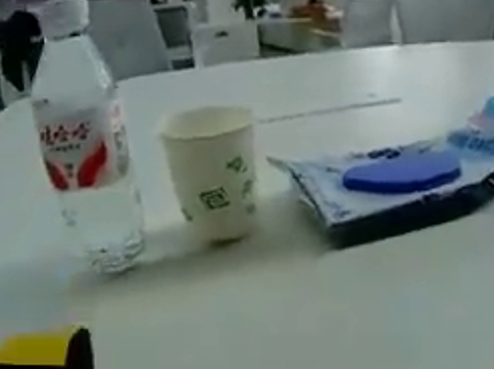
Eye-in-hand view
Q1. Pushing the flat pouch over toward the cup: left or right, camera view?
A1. left

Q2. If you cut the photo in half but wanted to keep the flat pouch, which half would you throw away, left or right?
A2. left

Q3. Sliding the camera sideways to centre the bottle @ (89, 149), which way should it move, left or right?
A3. left

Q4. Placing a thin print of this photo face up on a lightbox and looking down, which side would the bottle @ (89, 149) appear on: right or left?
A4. left

